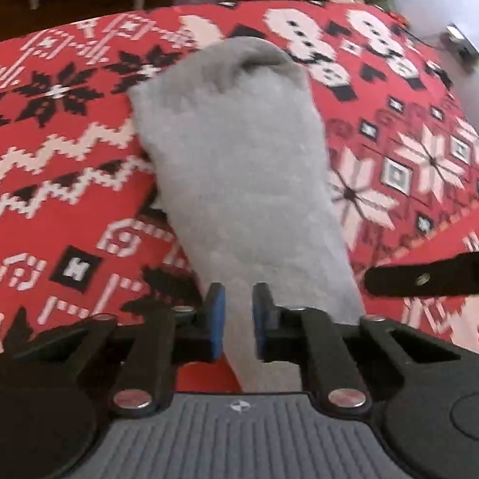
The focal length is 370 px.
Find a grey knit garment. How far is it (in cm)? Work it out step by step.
Pixel: (231, 132)
Endpoints: (180, 241), (329, 191)
Apparent span = sqrt((329 - 180)^2 + (241 - 191)^2) = 157 px
Physical span: about 10.4 cm
Distance from the camera = focal length * physical span / apparent span = 370 * 10.4 / 157 = 24.5 cm
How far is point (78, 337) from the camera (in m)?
0.079
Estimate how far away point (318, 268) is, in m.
0.218
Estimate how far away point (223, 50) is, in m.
0.262
